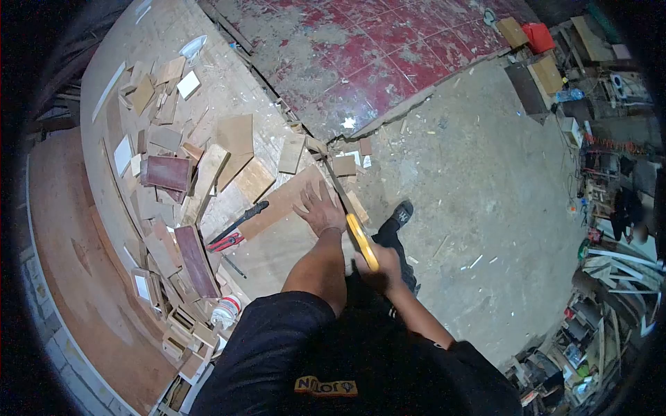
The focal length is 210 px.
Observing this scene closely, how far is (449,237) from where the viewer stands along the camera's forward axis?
142.5 centimetres

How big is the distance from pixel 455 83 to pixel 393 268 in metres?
1.399

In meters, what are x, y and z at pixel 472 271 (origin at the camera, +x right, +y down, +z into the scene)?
(1.070, 0.474, 1.522)

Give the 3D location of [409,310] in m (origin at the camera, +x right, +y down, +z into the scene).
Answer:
(0.139, 0.204, 0.409)

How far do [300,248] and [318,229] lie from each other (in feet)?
0.302

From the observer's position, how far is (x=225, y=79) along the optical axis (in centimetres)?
50.6

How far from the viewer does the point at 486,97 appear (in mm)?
1139

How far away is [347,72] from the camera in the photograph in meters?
1.038

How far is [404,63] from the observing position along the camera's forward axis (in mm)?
1010

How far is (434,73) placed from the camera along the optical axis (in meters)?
1.026

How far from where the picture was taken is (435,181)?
4.325 ft

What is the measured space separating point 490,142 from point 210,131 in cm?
171.7

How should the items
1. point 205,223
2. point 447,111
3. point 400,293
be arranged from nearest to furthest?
point 400,293
point 205,223
point 447,111

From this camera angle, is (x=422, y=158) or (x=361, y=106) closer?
(x=361, y=106)

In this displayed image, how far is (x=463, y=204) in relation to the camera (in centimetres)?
137.2

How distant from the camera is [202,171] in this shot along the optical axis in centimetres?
53.8

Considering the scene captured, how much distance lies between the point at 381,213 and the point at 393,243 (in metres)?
0.350

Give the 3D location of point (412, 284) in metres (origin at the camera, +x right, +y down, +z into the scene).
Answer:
(0.251, 0.257, 0.737)

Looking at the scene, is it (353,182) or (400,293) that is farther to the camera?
(353,182)

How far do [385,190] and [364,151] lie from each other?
280 millimetres

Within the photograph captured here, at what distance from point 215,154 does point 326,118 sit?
73.6 cm

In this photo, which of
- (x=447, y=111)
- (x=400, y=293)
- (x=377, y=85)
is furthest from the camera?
(x=447, y=111)

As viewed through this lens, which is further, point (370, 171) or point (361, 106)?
point (370, 171)
